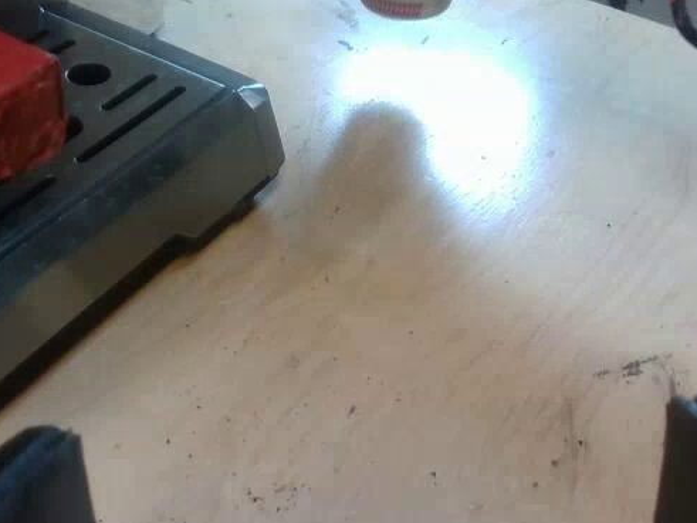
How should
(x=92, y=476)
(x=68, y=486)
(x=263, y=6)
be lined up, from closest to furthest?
(x=68, y=486)
(x=92, y=476)
(x=263, y=6)

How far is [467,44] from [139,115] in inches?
9.61

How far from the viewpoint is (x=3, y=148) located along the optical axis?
131 millimetres

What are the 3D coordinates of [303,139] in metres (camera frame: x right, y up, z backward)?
(-0.023, 0.062, -0.443)

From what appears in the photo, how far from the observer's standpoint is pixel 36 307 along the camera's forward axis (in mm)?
295

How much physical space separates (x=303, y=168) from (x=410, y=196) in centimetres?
5.5

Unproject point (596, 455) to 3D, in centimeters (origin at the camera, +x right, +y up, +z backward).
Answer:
(9.0, -7.1, -31.4)

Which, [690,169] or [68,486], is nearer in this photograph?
[68,486]

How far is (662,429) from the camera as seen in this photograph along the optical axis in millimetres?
325

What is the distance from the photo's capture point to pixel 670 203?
1.399ft

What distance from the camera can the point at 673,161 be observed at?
453mm

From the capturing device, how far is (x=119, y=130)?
34.7 centimetres

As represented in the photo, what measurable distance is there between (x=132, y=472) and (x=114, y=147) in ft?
0.412

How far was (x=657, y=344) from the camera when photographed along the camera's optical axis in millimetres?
357

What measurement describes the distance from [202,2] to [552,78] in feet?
0.716

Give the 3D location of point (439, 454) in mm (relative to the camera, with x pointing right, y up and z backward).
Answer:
(33, -70, -310)

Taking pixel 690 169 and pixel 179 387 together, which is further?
pixel 690 169

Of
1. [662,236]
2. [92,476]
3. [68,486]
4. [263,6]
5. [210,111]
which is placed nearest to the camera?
[68,486]

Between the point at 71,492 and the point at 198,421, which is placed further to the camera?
the point at 198,421

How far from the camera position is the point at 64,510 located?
0.370 feet

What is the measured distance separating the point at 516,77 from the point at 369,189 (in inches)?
5.58

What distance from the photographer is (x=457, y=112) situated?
1.550 ft

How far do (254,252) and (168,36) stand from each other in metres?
0.191
